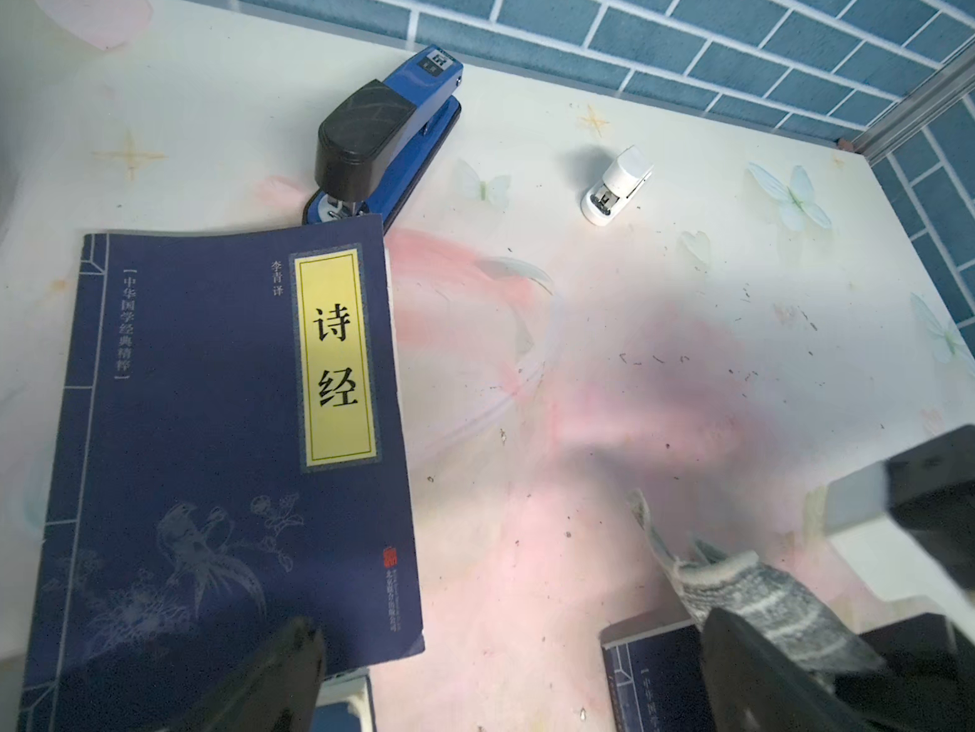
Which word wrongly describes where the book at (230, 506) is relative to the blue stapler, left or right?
right
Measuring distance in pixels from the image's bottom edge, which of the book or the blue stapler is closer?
the book
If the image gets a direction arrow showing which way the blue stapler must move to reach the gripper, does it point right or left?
right
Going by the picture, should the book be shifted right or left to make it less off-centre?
right
